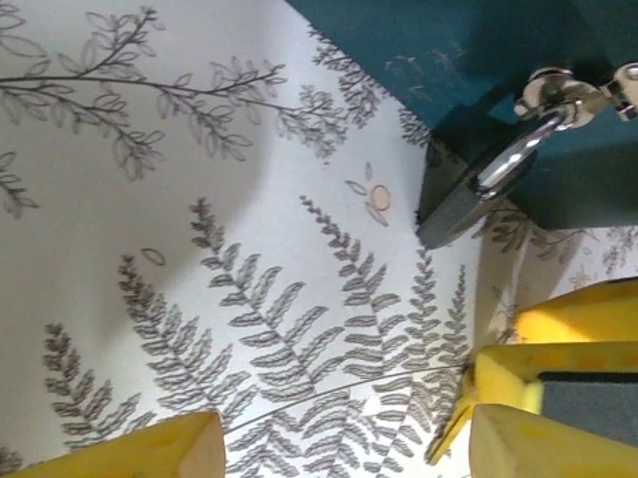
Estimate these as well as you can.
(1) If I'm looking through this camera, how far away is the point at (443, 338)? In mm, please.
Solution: Measured from the camera, the point at (443, 338) is 169 mm away.
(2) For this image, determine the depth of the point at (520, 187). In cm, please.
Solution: Relative to the camera, the point at (520, 187) sits at a depth of 18.4 cm.
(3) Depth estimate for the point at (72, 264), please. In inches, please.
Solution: Looking through the camera, the point at (72, 264) is about 3.9 in away.
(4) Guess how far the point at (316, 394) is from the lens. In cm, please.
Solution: The z-distance from the camera to the point at (316, 394) is 13.6 cm.
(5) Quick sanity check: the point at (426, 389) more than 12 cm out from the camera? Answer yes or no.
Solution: Yes.
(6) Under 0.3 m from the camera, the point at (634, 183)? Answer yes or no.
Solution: Yes.
